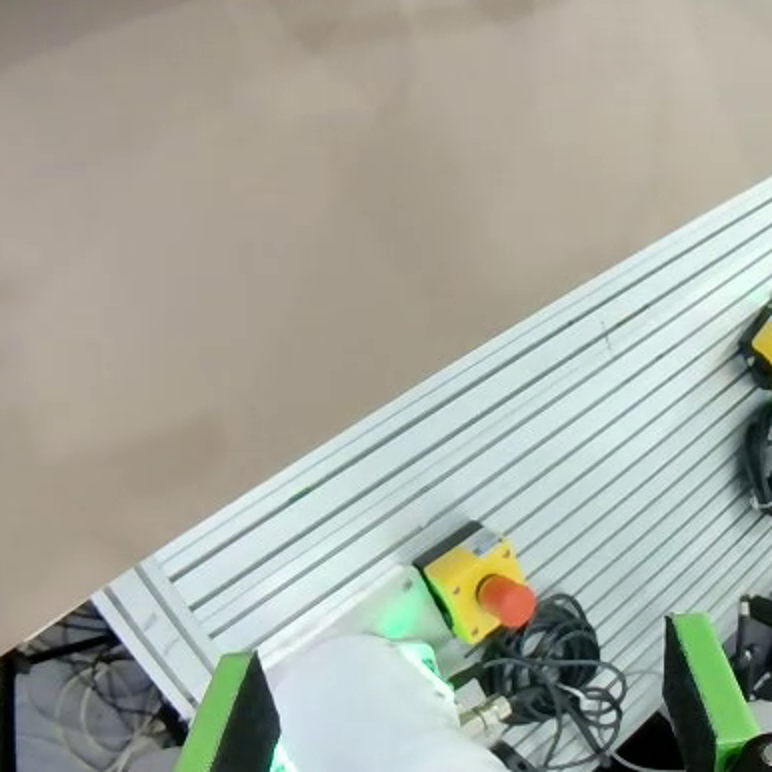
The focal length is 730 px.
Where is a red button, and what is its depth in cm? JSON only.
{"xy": [509, 599], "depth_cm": 59.2}
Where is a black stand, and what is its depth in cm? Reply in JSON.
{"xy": [7, 755], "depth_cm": 59.8}
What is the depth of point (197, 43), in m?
0.34
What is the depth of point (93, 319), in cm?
34.2
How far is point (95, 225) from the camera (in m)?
0.33
